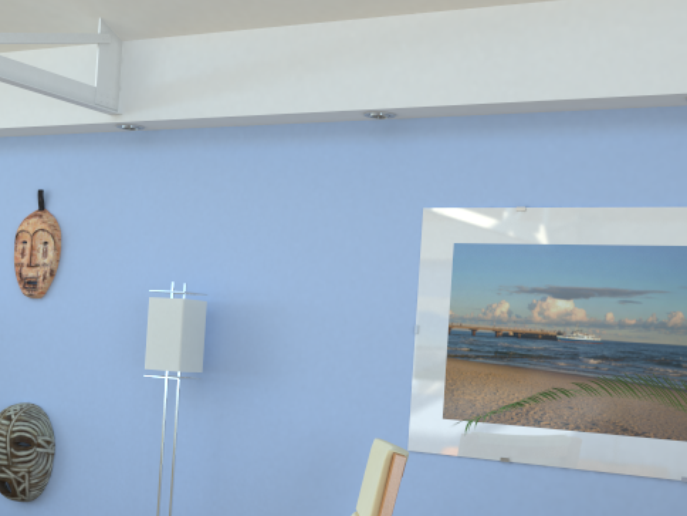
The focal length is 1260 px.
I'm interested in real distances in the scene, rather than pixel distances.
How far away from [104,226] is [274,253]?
91 centimetres

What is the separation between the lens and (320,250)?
514 cm

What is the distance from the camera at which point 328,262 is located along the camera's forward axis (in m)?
5.11

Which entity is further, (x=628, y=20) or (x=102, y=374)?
(x=102, y=374)

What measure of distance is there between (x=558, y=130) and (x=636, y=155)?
301mm

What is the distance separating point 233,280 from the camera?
209 inches

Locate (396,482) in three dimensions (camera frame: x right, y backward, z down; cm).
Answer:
(16, -387, 69)

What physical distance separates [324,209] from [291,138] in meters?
0.34

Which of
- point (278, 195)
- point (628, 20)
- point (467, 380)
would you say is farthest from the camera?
point (278, 195)

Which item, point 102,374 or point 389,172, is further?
point 102,374

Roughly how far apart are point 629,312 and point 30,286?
108 inches

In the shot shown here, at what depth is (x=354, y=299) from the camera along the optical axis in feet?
16.6

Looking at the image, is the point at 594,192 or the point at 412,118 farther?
the point at 412,118

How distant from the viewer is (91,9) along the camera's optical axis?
5.26 meters

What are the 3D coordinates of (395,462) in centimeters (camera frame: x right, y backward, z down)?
(16, -387, 63)

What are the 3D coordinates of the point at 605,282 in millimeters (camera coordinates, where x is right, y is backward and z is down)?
(923, -4598, 90)

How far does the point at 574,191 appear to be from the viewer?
15.4 ft

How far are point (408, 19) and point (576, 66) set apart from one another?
2.24ft

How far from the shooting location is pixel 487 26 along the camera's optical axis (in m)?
4.69

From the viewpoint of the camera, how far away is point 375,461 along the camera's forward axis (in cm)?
431

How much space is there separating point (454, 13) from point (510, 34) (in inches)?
9.3

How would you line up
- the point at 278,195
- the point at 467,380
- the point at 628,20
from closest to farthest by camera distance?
1. the point at 628,20
2. the point at 467,380
3. the point at 278,195

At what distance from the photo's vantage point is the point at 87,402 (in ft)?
18.4
